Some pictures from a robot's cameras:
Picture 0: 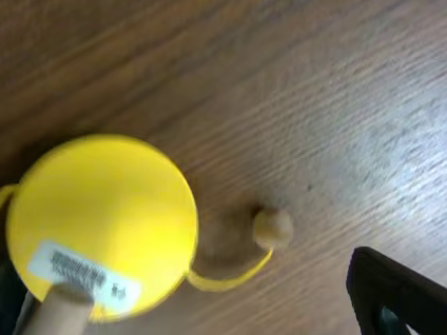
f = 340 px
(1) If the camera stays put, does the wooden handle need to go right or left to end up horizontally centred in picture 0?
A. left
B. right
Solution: B
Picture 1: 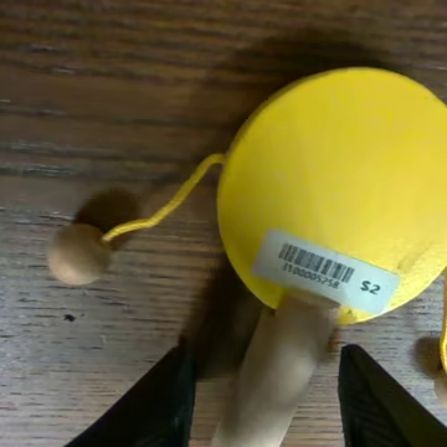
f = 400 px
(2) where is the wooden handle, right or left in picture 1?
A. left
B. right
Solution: B
